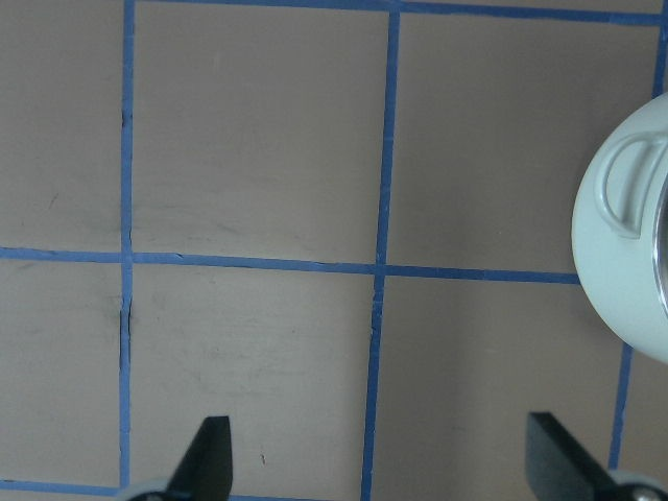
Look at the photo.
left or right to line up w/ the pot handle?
With respect to the fingers, the pot handle is located on the right.
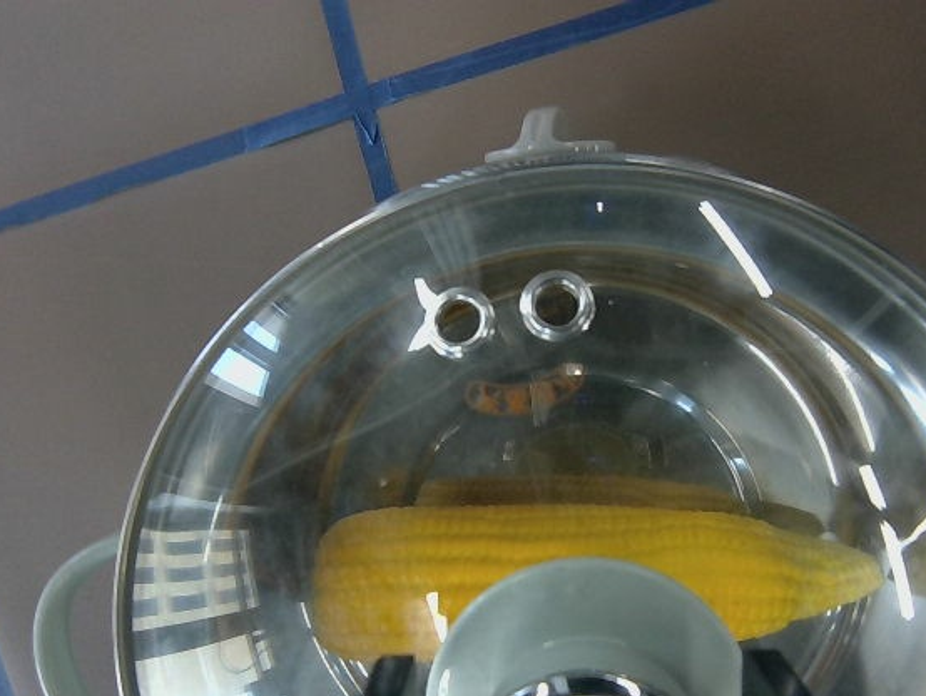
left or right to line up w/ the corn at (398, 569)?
With respect to the fingers, the corn at (398, 569) is located on the left.
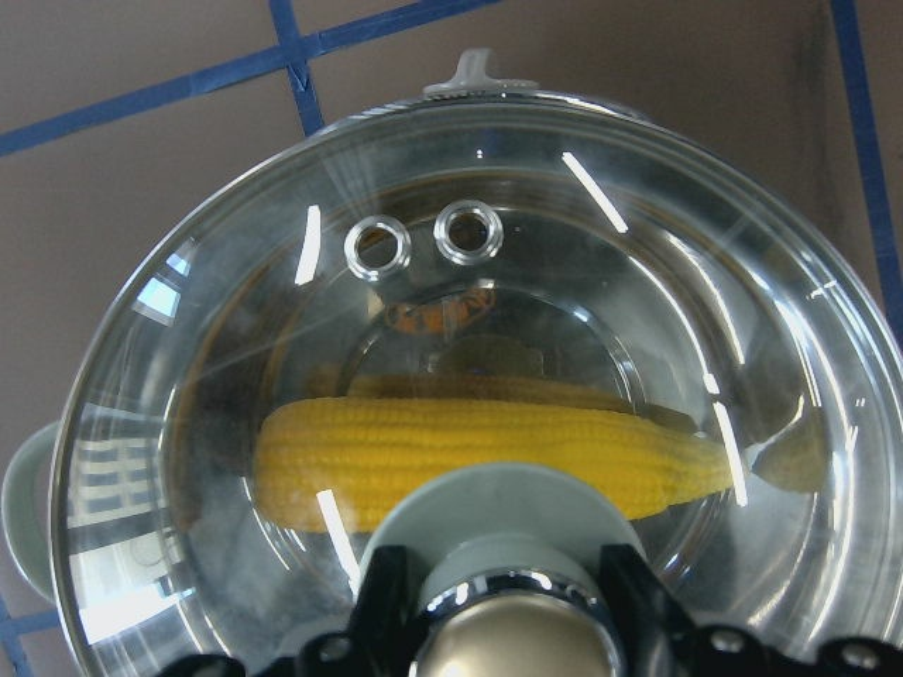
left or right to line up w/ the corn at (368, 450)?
With respect to the fingers, the corn at (368, 450) is located on the left.
